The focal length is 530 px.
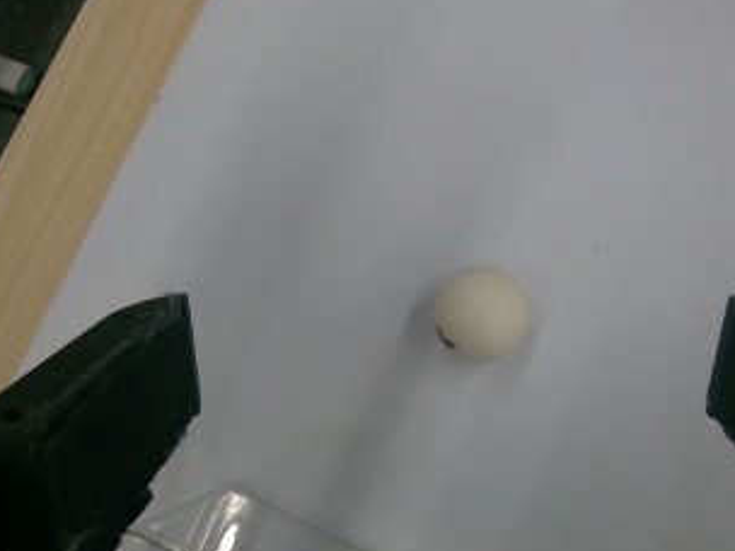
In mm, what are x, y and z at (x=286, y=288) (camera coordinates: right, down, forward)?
(-40, 7, 270)

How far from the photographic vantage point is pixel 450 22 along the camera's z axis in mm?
275

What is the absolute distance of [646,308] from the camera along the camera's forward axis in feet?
0.76

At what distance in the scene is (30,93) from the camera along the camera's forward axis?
4.044 feet

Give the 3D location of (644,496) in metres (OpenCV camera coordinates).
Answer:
(0.121, 0.096, 0.219)

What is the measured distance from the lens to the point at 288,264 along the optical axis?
0.27m

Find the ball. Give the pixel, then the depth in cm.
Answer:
(482, 312), 20.9 cm

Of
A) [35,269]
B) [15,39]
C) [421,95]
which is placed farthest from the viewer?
[15,39]

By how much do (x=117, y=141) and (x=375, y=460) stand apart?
24.2cm

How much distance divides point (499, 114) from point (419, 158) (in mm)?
46

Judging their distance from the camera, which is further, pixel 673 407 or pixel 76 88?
pixel 76 88

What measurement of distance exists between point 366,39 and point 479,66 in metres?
0.06

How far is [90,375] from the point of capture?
0.218 ft

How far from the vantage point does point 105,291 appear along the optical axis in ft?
0.95

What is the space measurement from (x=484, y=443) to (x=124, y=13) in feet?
1.11

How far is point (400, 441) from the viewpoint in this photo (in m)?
0.24

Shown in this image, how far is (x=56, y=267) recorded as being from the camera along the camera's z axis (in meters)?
0.32

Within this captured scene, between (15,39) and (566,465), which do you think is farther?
(15,39)
